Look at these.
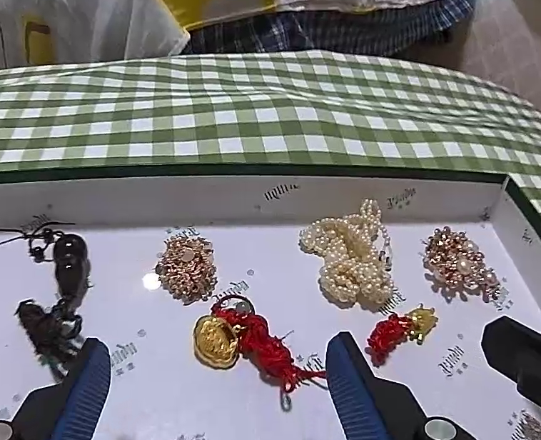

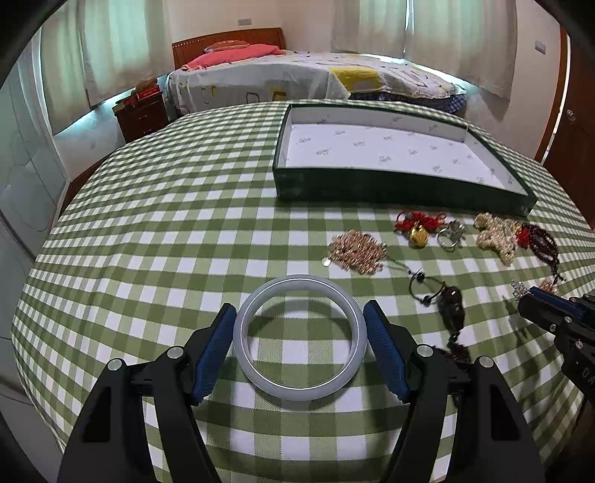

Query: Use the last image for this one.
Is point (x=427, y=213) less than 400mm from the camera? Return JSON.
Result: {"value": true}
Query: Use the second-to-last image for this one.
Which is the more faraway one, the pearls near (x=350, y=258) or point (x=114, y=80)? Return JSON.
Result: {"value": "point (x=114, y=80)"}
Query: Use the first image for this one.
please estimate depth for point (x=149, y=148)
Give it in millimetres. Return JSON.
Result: {"value_mm": 267}
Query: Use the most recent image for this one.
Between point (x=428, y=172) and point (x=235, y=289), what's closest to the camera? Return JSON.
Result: {"value": "point (x=235, y=289)"}
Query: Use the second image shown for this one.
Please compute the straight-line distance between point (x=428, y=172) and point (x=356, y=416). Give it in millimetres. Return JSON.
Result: {"value_mm": 263}
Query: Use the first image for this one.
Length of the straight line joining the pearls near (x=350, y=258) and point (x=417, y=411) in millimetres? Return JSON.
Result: {"value_mm": 130}
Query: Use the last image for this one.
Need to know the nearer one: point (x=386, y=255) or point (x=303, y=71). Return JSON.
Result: {"value": "point (x=386, y=255)"}
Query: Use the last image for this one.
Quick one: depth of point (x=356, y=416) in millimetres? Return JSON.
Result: {"value_mm": 93}
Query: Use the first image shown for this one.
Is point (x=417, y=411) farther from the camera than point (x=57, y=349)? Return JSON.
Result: {"value": false}
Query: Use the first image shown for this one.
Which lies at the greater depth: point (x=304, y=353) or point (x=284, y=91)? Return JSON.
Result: {"value": "point (x=284, y=91)"}
